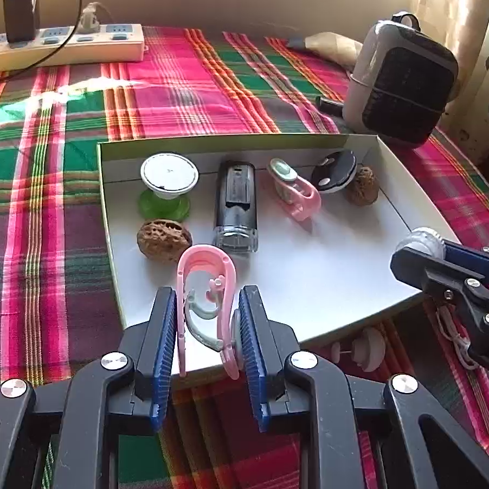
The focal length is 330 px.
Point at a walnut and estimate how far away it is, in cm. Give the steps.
Location: (164, 239)
Opposite edges: (160, 261), (168, 219)
Span in pixels = sqrt((168 - 160)**2 + (261 - 219)**2) = 43 px
True span ~ 2.4 cm
Depth = focal length * true span / span in pixels = 330 * 2.4 / 43 = 18.4 cm
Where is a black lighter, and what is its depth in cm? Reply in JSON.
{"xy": [236, 201], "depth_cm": 20.3}
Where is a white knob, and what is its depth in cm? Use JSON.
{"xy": [366, 347], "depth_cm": 15.5}
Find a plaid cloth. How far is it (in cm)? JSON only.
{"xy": [0, 266], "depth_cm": 17.0}
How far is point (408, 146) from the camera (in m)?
0.334
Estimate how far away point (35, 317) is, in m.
0.156
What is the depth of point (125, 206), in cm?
21.4
